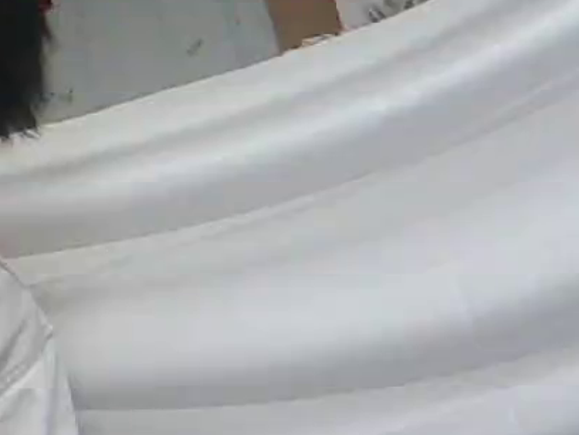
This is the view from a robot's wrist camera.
Are the camera and point (195, 171) separated by more than 76 centimetres? Write 1 for yes and 0 for no.
1
Are the camera and point (478, 408) separated by more than 52 centimetres? Write 1 for yes and 0 for no.
1
Are the camera and point (552, 326) separated by more than 200 centimetres? Write 1 for yes and 0 for no.
0
Are the camera and point (91, 262) separated by more than 50 centimetres? Write 1 for yes and 0 for no.
1
